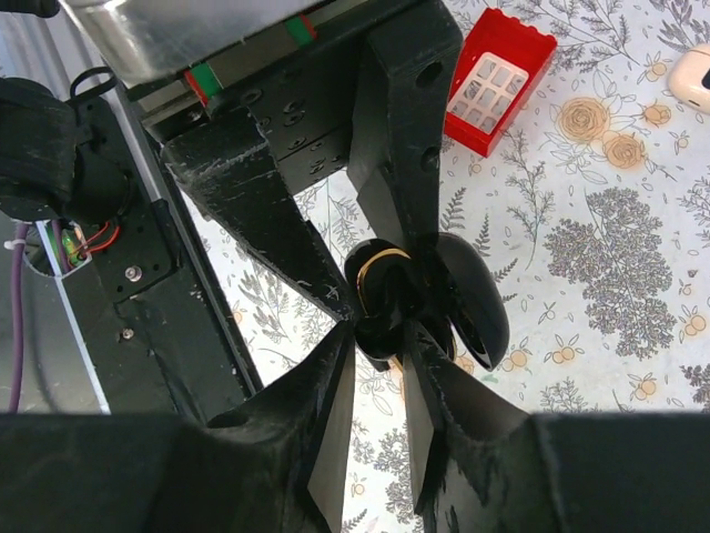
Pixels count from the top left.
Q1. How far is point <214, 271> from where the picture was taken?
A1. Approximately 43.5 cm.

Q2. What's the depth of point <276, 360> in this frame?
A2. It's 40.7 cm away.

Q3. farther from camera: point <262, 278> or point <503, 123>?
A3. Point <262, 278>, I'd say.

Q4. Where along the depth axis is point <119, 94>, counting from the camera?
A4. I'd estimate 48.6 cm.

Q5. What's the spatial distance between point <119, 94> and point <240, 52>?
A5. Roughly 45.2 cm in a straight line.

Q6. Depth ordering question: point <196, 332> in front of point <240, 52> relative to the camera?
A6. no

